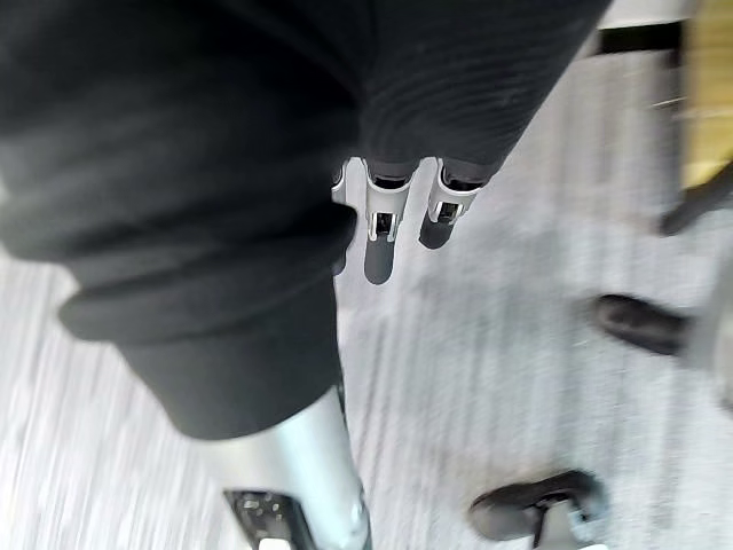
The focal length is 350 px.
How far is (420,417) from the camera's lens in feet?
1.765

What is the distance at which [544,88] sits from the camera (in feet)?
0.199

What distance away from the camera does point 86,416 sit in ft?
2.714

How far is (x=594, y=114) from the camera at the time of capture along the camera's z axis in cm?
50.3

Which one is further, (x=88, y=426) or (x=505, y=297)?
(x=88, y=426)

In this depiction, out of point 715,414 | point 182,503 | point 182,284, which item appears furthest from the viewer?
point 182,503

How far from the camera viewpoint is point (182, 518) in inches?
26.63

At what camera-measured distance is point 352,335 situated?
1.942ft

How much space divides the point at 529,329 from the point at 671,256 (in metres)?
0.204

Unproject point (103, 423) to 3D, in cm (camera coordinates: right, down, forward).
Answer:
(-59.3, 31.1, 80.0)

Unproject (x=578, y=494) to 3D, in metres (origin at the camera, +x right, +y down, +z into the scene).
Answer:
(0.291, 0.268, 0.450)

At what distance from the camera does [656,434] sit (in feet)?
1.442

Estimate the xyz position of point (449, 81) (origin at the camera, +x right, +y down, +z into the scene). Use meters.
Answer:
(0.015, -0.034, 0.055)

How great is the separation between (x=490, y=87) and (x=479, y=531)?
595mm

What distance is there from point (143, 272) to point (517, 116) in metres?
0.068

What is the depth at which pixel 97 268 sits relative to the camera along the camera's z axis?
0.042 metres

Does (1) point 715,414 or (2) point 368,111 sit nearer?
(2) point 368,111

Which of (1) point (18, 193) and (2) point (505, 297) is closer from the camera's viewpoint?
(1) point (18, 193)

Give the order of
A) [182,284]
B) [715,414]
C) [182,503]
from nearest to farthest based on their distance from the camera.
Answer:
[182,284] < [715,414] < [182,503]

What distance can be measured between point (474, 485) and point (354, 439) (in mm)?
193

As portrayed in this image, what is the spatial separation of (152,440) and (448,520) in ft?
2.010

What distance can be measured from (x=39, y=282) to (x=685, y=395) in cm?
140.6

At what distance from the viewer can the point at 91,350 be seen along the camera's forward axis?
33.25 inches
